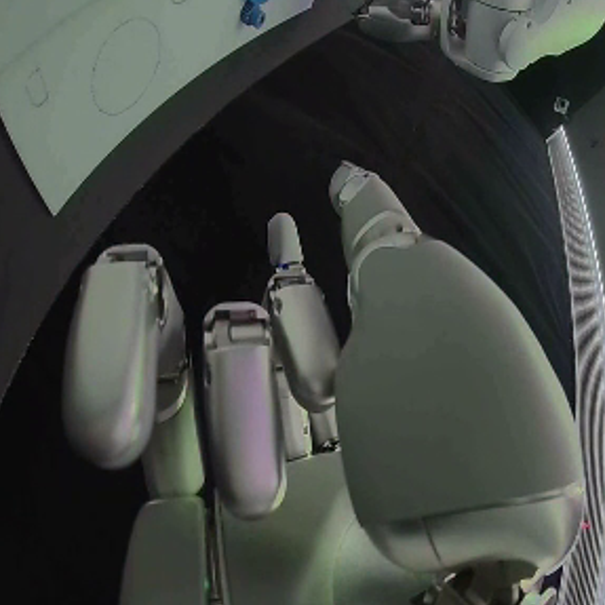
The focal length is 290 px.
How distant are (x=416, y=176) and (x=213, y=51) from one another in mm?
853

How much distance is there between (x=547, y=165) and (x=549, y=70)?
2.787 ft

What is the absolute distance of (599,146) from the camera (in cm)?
123.6

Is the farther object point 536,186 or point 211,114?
point 536,186

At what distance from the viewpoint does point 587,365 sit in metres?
0.906

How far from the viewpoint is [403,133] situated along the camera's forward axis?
0.962 metres

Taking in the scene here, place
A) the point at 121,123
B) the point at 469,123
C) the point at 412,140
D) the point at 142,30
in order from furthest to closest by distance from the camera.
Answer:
1. the point at 469,123
2. the point at 412,140
3. the point at 121,123
4. the point at 142,30

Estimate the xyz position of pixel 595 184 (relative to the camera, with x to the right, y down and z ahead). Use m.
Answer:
(2.012, -0.659, 1.200)

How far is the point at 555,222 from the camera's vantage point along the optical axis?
135.8 cm

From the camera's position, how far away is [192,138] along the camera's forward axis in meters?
0.323

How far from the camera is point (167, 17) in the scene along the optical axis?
6.36 inches

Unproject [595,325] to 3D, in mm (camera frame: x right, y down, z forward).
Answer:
(1474, 122, 934)

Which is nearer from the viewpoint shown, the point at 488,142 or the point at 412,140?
the point at 412,140

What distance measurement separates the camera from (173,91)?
8.95 inches

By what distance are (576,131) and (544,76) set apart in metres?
0.525

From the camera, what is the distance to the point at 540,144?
1774 mm

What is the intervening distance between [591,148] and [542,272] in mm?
1382

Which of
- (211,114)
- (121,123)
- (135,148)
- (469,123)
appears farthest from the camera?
(469,123)

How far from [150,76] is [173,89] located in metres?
0.039

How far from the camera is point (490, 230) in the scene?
0.999 metres

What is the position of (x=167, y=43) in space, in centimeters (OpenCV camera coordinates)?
(-11.7, -16.1, 18.0)

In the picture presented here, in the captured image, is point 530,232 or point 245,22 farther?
point 530,232

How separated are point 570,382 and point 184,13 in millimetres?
1630
